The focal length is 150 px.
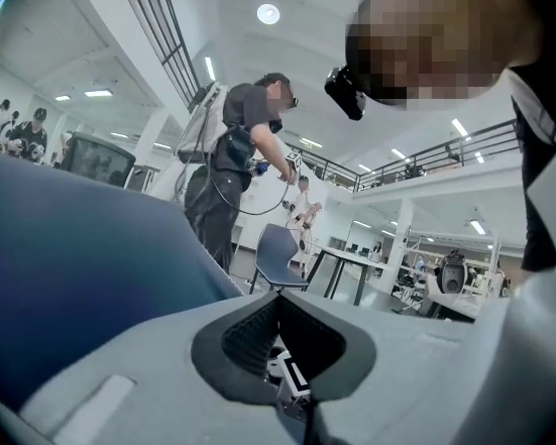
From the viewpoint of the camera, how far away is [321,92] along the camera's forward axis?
4.312 meters

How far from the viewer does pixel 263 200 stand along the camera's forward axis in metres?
3.251

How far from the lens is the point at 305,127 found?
20.929 ft

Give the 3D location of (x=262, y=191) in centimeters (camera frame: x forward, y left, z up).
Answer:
(323.9, 33.0, 67.9)

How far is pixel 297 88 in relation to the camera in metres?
4.463

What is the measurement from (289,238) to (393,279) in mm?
3097

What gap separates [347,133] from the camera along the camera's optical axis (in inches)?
225.20

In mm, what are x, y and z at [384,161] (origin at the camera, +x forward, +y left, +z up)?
(6260, -5301, 2977)

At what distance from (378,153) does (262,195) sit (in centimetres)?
635.1

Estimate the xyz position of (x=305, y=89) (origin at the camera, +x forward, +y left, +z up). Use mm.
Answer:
(4409, -982, 4889)

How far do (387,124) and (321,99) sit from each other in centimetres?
270.6

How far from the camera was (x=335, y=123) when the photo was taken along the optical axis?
5475mm

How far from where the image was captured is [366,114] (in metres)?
4.391

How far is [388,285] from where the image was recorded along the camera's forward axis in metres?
2.958

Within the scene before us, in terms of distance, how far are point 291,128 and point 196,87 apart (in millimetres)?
4925

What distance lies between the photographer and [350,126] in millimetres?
5295
